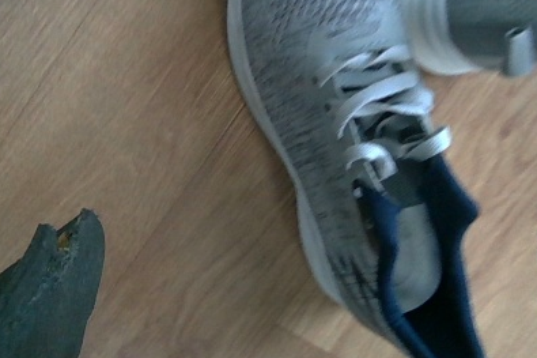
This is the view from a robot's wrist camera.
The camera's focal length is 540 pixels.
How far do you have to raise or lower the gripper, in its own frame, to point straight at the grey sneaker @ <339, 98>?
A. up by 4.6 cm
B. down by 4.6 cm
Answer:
B. down by 4.6 cm
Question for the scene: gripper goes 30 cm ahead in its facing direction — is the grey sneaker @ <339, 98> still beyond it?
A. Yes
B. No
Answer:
B. No
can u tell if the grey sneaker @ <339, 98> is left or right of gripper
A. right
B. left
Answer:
A. right
